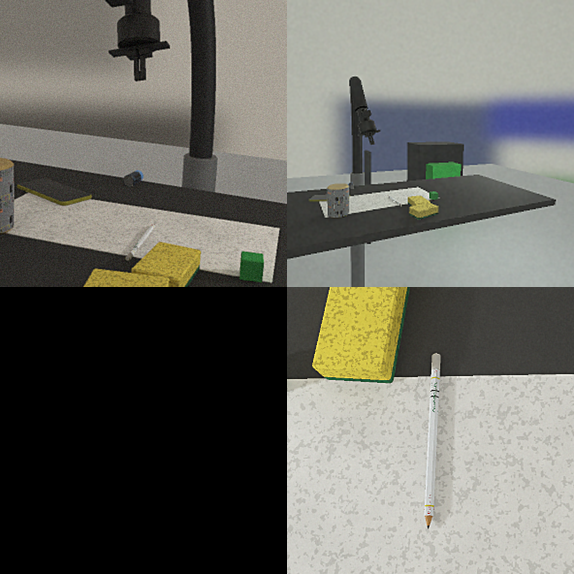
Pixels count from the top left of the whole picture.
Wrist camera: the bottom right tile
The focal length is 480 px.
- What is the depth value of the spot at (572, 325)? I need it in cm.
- Approx. 39.2 cm.
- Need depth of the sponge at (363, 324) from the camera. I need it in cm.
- Approx. 40.4 cm.
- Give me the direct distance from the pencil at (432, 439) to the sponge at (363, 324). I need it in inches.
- Approx. 4.5 in.
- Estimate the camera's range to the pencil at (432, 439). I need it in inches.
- Approx. 15.1 in.
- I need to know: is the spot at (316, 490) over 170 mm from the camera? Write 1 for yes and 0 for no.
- 1
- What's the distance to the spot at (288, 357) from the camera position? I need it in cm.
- Approx. 44.8 cm.
